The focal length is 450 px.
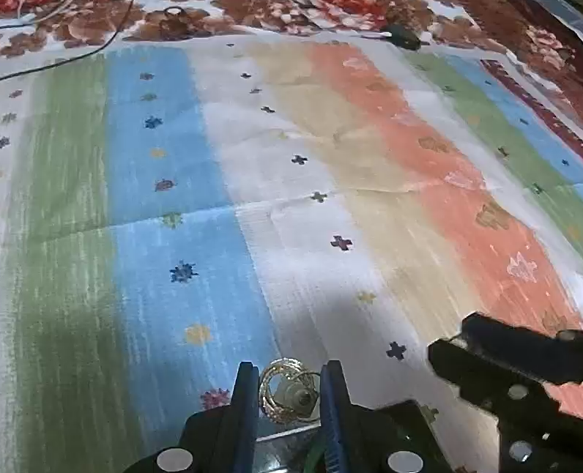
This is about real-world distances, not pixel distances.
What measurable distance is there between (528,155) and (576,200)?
0.104 meters

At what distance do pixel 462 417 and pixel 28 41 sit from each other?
0.823 m

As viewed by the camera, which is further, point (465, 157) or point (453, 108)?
point (453, 108)

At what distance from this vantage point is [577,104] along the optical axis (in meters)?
0.826

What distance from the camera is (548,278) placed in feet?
1.390

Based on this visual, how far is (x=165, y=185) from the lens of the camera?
43.4cm

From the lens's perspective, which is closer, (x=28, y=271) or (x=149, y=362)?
(x=149, y=362)

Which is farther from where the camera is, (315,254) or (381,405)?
(315,254)

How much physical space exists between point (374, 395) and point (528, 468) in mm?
210

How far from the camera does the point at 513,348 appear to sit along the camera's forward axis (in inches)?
6.57

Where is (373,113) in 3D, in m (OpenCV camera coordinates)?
(0.110, -0.166, 0.587)

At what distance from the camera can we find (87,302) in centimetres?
32.7

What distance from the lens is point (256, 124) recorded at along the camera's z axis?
526mm

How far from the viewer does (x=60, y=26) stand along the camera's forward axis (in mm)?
669

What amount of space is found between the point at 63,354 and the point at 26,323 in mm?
46

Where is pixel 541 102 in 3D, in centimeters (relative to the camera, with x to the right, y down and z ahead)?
(50.2, -27.7, 78.2)

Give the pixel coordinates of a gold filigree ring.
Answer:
(286, 390)

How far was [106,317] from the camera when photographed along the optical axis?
1.052 feet
